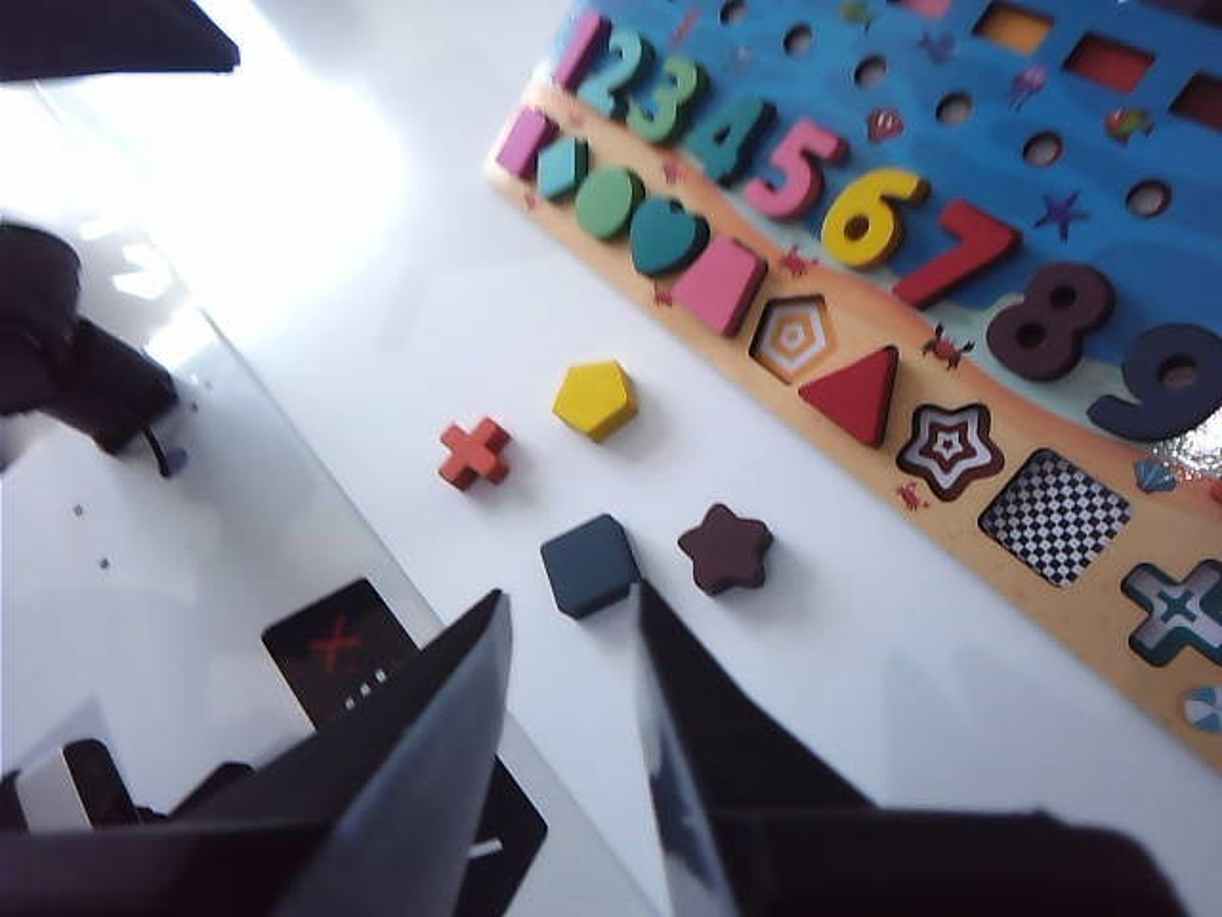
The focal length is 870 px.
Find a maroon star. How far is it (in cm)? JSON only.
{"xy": [728, 545], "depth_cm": 31.7}
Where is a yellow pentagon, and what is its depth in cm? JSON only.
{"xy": [596, 402], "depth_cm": 36.9}
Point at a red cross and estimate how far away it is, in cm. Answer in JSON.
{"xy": [472, 459], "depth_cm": 38.3}
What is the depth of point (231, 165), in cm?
54.4
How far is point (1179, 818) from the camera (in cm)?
23.7
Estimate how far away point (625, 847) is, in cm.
30.1
